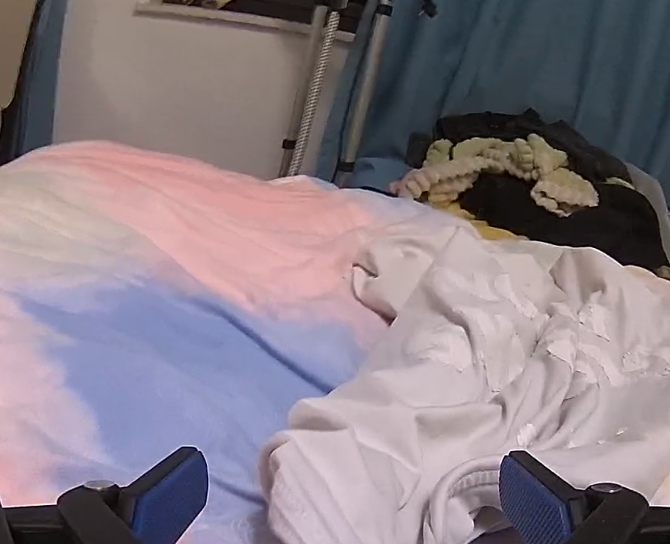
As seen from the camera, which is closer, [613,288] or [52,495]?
[52,495]

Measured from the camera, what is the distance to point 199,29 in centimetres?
160.3

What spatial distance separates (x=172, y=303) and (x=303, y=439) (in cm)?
23.0

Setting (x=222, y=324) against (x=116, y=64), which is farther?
(x=116, y=64)

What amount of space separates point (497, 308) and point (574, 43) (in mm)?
1498

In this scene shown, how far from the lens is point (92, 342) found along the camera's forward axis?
1.048ft

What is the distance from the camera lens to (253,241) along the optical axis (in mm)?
502

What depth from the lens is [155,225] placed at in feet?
1.59

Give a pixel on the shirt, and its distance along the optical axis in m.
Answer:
(509, 362), 0.327 m

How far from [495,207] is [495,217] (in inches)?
1.06

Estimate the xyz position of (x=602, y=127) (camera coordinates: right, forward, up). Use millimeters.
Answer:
(837, 1594, 474)

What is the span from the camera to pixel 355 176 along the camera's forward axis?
58.52 inches

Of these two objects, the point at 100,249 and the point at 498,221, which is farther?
the point at 498,221

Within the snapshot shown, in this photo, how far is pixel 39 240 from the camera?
413mm

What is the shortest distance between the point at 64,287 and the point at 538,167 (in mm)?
1208

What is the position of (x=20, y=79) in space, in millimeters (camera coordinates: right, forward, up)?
(-731, 1113, 466)

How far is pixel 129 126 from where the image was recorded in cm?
170.9

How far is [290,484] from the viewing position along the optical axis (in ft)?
0.56
